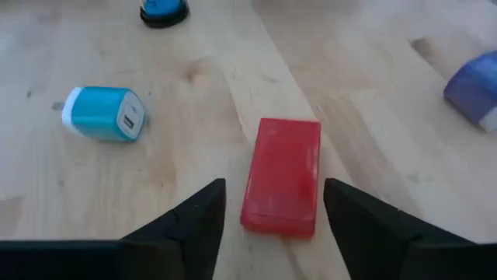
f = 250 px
- jaw alignment to the red block at (278, 210): 0.2 cm right / 0.9 cm down
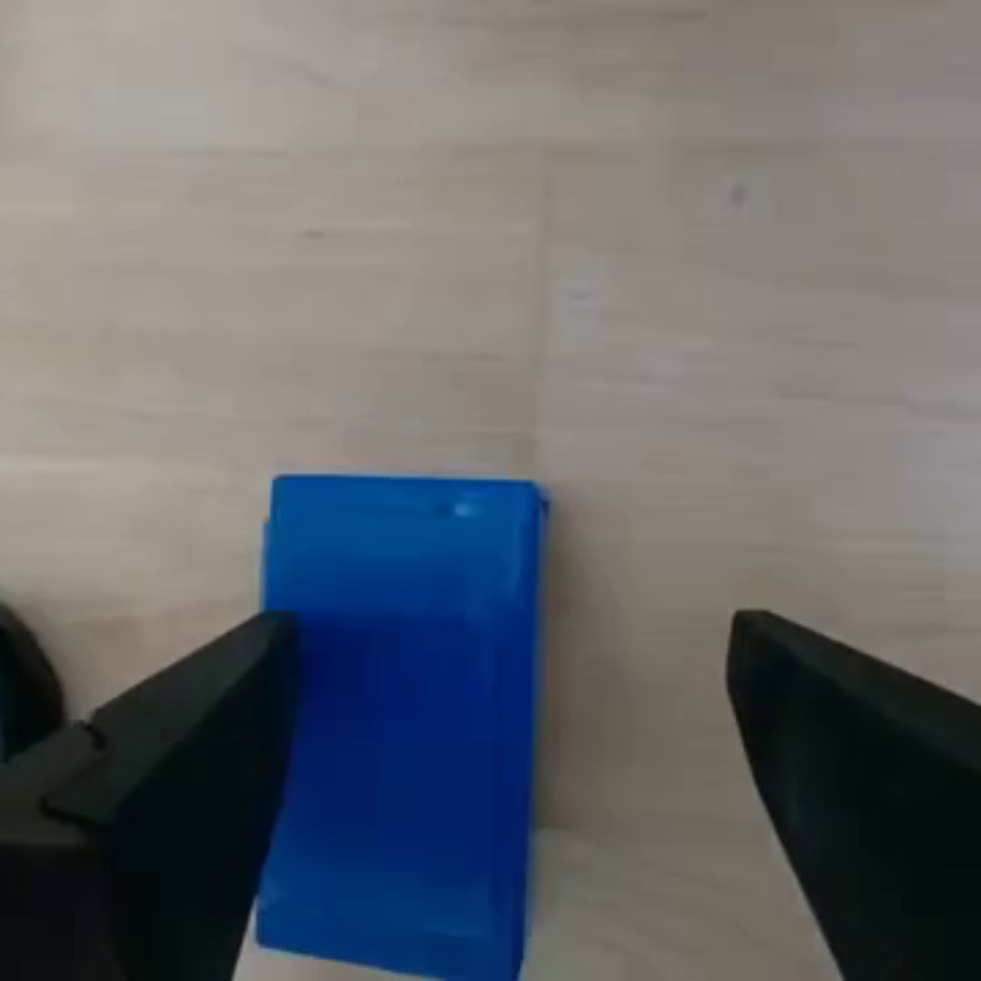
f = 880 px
- jaw alignment to the blue block at (401, 554): 1.3 cm left / 1.2 cm up
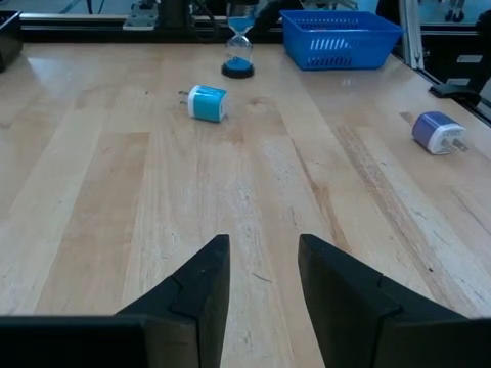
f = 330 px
- jaw alignment to the small hourglass at (239, 40): 0.1 cm left / 8.9 cm up
